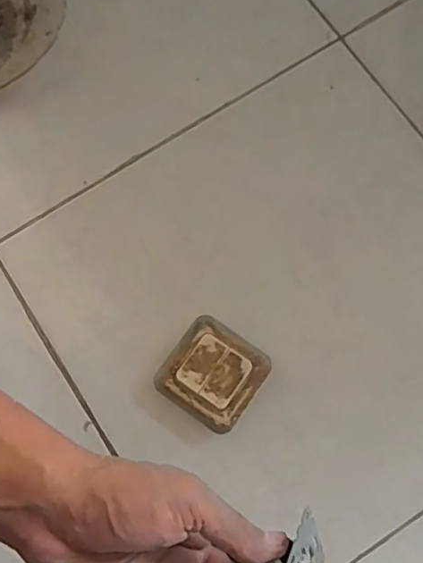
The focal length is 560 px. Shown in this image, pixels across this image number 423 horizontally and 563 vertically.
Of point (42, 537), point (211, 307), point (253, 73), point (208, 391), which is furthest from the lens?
point (253, 73)

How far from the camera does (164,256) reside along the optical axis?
514 millimetres

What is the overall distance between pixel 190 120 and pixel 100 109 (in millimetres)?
89

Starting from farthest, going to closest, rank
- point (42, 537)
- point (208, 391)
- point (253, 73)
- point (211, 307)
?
point (253, 73) > point (211, 307) > point (208, 391) > point (42, 537)

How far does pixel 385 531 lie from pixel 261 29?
489 mm

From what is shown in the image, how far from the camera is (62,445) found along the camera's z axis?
271mm

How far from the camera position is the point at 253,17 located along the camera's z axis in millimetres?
582

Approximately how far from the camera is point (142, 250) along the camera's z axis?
20.34 inches

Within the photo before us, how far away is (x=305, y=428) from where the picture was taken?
472 millimetres

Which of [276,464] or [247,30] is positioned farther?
[247,30]

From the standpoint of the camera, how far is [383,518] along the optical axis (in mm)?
456

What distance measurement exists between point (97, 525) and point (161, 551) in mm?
59

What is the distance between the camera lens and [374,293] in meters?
0.510

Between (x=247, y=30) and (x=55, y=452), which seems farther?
(x=247, y=30)

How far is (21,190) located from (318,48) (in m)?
0.328

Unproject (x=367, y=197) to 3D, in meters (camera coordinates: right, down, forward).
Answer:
(0.146, -0.078, 0.533)

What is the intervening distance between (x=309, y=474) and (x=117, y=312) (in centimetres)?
21.9

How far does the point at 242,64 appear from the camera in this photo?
0.571 meters

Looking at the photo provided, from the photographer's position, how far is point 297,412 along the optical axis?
0.477 m

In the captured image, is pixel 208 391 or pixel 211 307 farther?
pixel 211 307

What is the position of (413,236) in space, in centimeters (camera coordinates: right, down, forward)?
(18.7, -4.1, 52.5)

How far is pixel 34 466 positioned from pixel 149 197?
0.325 meters

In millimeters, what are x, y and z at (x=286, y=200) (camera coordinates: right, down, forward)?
(70, -76, 531)
